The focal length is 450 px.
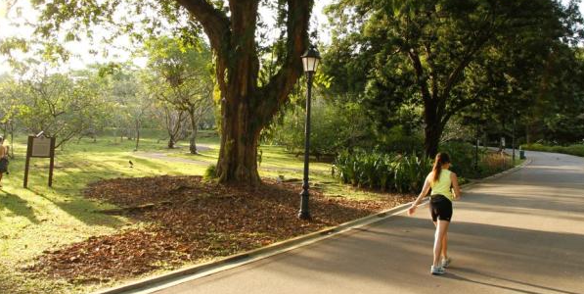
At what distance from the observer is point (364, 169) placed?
15.9m

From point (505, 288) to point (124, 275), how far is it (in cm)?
470

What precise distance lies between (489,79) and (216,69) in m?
14.3

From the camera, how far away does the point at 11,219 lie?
885 centimetres

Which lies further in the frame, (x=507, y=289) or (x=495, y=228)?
(x=495, y=228)

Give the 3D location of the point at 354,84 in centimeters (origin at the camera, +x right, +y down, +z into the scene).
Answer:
(301, -297, 2118)

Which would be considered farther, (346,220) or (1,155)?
(1,155)

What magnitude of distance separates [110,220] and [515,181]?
17.8 meters

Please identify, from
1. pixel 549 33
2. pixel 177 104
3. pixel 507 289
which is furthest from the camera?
pixel 177 104

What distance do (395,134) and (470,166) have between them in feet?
14.5

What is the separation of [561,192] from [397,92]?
28.2 ft

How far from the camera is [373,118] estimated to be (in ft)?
73.1

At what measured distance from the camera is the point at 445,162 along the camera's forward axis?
5.90 m

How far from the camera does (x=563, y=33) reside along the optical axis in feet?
56.8

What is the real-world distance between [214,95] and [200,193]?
3.32m

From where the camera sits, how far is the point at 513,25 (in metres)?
16.8

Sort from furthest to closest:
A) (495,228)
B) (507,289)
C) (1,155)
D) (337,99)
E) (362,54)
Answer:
(337,99) > (362,54) > (1,155) > (495,228) > (507,289)

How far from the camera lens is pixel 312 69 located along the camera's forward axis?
32.9 feet

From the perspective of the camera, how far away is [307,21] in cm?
1226

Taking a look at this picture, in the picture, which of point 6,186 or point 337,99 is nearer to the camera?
point 6,186

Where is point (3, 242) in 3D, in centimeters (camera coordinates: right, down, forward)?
(-436, 145, 710)

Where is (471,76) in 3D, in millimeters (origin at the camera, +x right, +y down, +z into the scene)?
(8988, -3512, 21798)

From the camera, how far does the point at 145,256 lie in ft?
21.5
